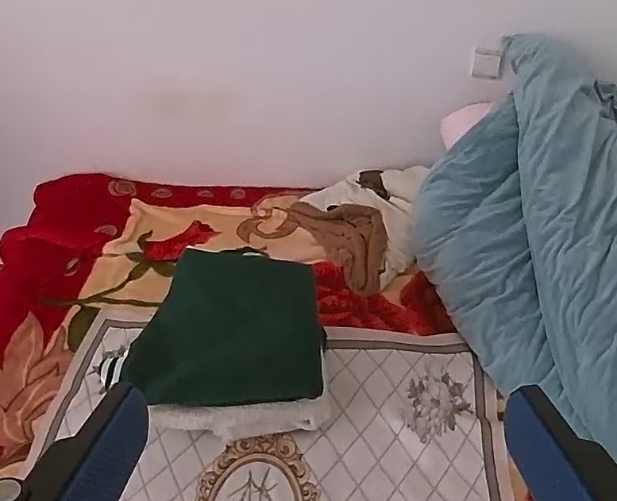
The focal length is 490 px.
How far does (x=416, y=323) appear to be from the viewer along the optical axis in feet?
3.271

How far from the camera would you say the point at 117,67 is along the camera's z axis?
4.247 feet

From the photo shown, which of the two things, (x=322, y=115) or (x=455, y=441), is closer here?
(x=455, y=441)

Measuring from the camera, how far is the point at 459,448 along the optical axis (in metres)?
0.797

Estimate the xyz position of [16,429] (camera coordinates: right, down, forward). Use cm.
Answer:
(-58.1, 35.1, 78.7)

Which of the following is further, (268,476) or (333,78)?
(333,78)

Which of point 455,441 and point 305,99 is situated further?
point 305,99

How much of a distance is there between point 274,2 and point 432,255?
788 millimetres

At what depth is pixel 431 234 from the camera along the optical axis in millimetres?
1030

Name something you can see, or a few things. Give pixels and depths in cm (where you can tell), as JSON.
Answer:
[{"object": "bunched blue quilt", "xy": [615, 265]}, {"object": "dark green garment", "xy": [231, 341]}, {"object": "brown garment", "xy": [349, 227], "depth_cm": 116.6}]

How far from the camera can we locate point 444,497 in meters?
0.724

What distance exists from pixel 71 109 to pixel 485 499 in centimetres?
152.0

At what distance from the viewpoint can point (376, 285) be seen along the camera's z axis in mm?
1074

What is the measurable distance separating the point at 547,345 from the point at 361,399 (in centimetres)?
36.1

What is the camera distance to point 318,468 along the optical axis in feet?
2.514

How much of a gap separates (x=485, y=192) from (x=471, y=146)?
0.389 feet

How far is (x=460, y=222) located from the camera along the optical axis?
3.242ft

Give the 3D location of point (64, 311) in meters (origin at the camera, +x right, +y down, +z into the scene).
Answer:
(-0.570, 0.141, 1.027)
